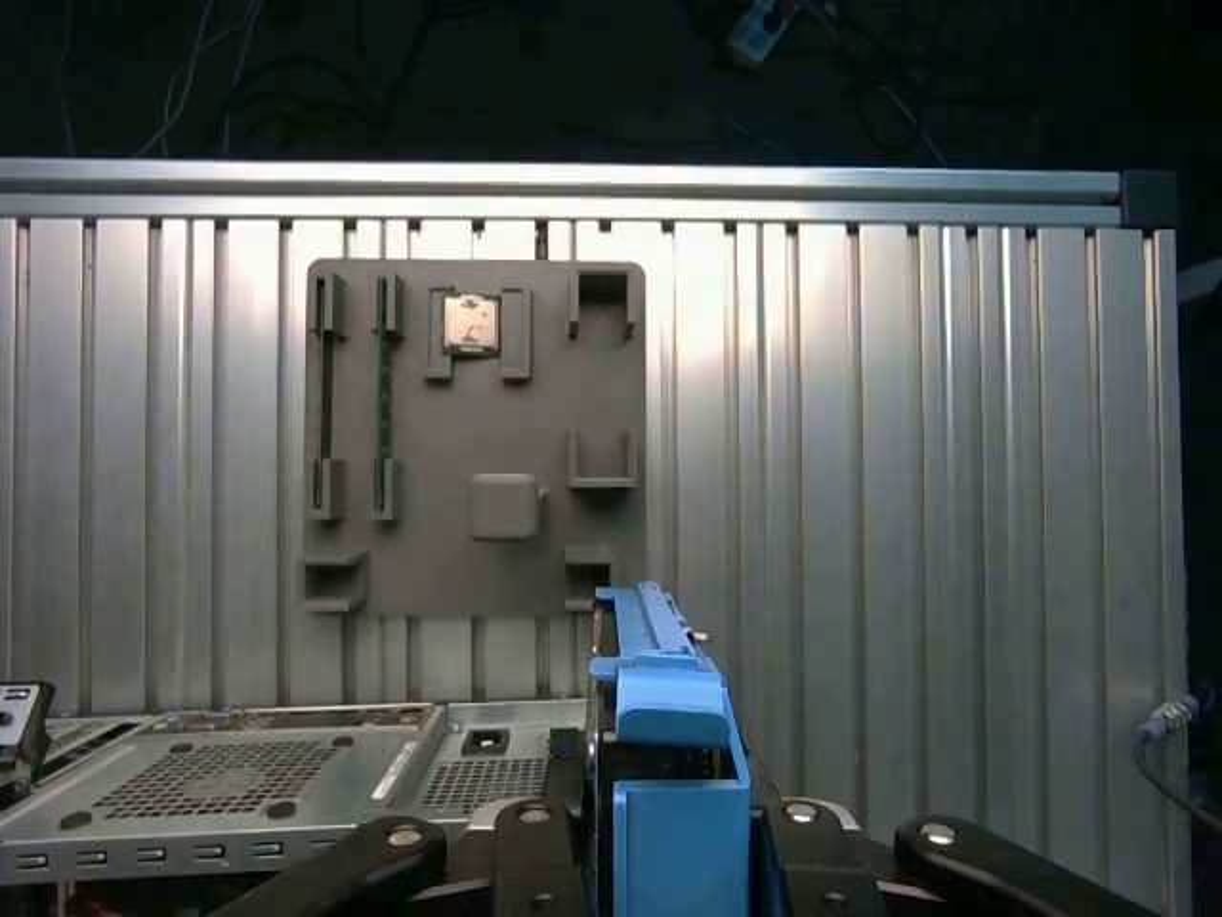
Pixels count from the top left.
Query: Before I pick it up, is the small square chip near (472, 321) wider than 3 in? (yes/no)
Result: No
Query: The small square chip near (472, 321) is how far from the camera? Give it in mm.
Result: Approximately 455 mm.
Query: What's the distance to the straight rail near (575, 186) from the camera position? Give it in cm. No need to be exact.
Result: About 48 cm from the camera.
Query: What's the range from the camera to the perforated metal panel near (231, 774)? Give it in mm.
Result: I'd estimate 344 mm.
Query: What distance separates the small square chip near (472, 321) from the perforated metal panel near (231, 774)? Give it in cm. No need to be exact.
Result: Looks like 27 cm.
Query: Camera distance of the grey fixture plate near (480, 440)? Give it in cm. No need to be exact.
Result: I'd say 46 cm.
